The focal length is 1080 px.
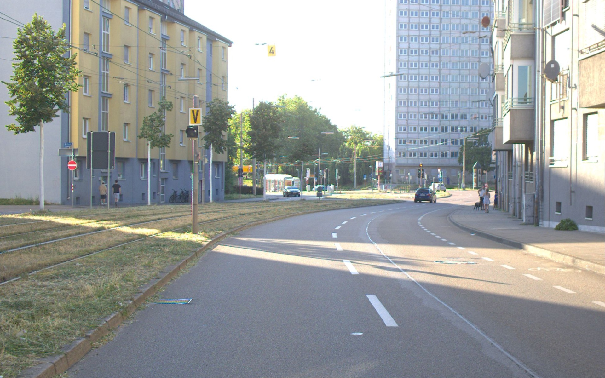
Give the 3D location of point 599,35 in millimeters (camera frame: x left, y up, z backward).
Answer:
(-7523, 3742, -27177)

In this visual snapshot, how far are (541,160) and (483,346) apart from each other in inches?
1311

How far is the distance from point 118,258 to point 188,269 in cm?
163

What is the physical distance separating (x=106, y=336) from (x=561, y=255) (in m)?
14.1

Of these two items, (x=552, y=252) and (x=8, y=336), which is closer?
(x=8, y=336)

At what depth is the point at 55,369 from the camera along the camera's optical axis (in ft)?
25.6

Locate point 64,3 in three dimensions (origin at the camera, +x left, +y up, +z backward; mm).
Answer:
(15054, 11505, -68727)

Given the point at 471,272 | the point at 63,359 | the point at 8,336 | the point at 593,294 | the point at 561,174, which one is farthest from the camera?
the point at 561,174

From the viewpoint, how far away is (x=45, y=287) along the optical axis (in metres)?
13.6

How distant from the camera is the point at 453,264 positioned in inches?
742

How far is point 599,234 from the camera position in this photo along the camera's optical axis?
87.2ft

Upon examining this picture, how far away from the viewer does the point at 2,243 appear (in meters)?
21.3

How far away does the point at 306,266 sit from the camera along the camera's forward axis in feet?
59.7

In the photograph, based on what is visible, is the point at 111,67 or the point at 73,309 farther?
the point at 111,67

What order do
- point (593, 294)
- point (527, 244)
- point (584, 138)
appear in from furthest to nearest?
1. point (584, 138)
2. point (527, 244)
3. point (593, 294)

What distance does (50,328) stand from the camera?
362 inches

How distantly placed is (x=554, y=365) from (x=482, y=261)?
10966 millimetres

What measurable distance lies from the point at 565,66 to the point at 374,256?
15.0 meters

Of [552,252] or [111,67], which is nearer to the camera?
[552,252]

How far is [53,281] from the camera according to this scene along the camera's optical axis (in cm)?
1444

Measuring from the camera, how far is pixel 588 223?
3114 cm

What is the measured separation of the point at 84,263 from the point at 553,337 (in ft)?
28.1

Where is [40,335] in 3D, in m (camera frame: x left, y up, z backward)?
(2.17, -1.25, -9.03)
